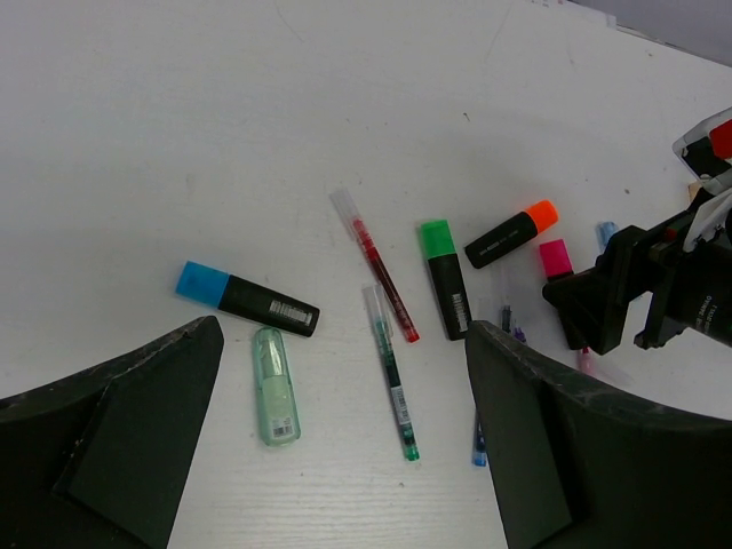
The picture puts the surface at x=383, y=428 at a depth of 0.354m.
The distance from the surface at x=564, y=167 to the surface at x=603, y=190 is 0.053m.
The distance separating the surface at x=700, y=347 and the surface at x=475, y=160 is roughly 0.317m.
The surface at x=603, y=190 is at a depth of 0.481m.
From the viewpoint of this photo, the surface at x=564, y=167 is 0.471m away.
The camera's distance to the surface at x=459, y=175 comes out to 0.428m.
